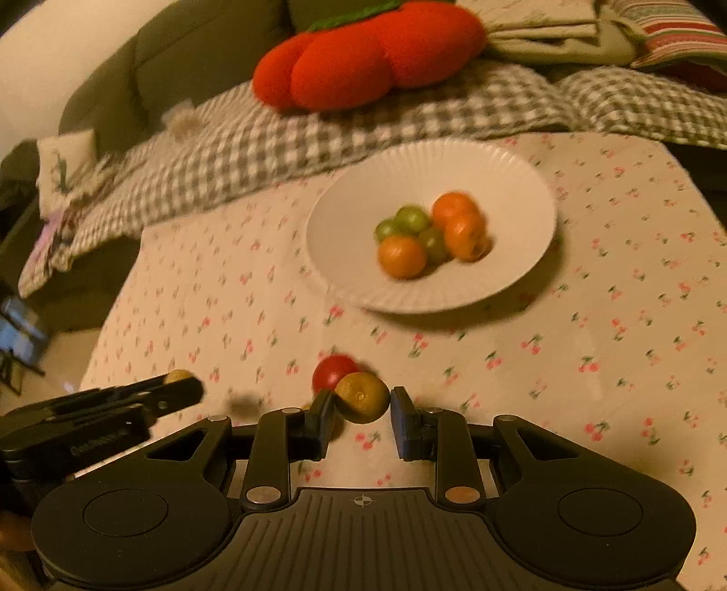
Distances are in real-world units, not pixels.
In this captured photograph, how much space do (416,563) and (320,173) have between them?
43.0 centimetres

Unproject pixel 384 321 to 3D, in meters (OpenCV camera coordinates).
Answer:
(0.016, 0.006, 0.264)

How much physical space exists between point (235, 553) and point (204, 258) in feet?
1.366

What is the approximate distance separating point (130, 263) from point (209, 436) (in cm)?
69.8

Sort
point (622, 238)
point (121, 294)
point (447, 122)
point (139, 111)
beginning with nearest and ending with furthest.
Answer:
point (622, 238) → point (447, 122) → point (121, 294) → point (139, 111)

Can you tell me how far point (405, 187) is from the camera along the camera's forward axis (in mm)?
321

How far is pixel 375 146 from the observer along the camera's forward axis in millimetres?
376

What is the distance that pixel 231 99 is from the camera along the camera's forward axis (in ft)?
2.178

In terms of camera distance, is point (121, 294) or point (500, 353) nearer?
point (500, 353)

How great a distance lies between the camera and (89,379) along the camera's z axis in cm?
35.2

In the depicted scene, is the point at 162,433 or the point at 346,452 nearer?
the point at 346,452

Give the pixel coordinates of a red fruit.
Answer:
(334,371)

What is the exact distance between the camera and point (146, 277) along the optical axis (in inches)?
16.87

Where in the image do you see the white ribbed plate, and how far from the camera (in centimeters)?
(409, 173), 32.1 centimeters

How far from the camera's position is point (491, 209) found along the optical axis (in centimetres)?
27.4

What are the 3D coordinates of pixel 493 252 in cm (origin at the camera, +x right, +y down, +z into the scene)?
(9.9, -4.8, 24.5)

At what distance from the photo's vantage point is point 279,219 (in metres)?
0.377

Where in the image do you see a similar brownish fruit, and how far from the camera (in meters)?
(362, 397), 0.131 meters

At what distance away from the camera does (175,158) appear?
0.486 metres

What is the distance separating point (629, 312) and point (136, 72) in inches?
53.84
